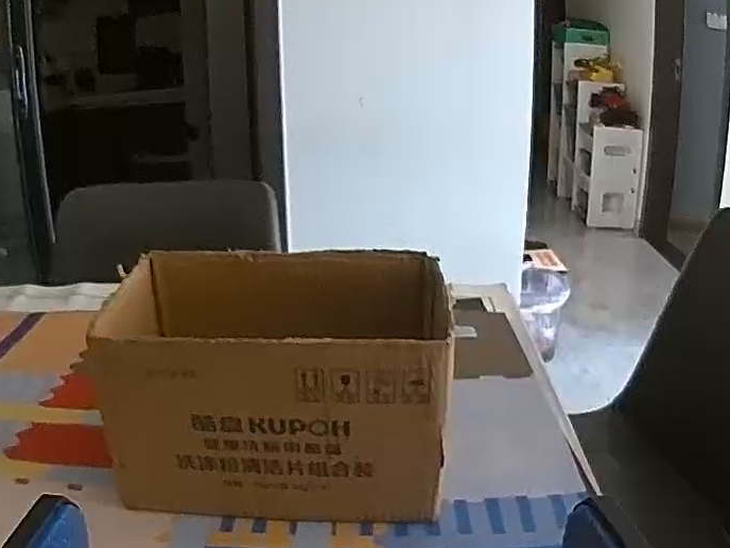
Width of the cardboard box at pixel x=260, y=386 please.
Approx. 22.9 centimeters
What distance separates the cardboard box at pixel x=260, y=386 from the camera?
Approx. 40.0 centimeters
